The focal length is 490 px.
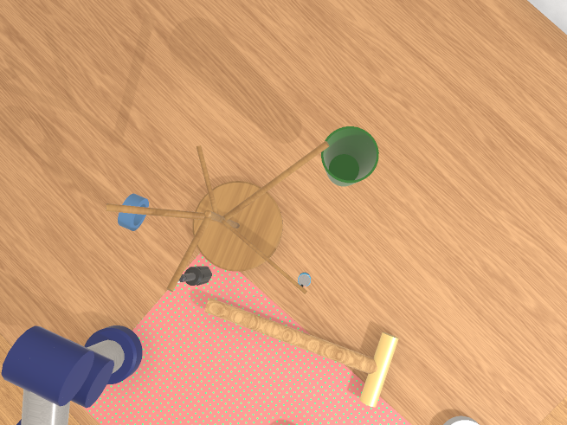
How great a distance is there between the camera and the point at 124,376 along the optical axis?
75.9 cm

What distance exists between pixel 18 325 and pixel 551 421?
1.356 metres

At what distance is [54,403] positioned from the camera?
21.49 inches

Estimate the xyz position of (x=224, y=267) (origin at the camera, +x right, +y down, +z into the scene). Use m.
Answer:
(-0.095, 0.089, 0.786)

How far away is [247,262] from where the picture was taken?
30.91 inches

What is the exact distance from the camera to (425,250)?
786mm

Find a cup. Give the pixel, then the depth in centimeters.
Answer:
[350, 156], 71.9 centimeters

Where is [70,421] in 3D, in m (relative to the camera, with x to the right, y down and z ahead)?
(-0.623, 0.613, 1.421)

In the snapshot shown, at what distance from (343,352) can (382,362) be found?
0.060 metres

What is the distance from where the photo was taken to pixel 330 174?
61.3 centimetres

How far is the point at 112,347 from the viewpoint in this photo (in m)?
0.738

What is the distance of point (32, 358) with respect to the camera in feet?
1.759

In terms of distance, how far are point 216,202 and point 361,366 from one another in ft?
1.131

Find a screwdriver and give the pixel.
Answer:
[196, 275]

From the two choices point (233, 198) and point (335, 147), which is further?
point (233, 198)

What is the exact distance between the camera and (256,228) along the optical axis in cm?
78.9

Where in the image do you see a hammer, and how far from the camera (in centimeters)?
(318, 346), 75.6 centimeters

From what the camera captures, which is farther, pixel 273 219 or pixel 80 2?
pixel 80 2

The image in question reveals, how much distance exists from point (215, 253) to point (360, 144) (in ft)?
0.971

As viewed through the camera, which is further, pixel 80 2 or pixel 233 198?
pixel 80 2
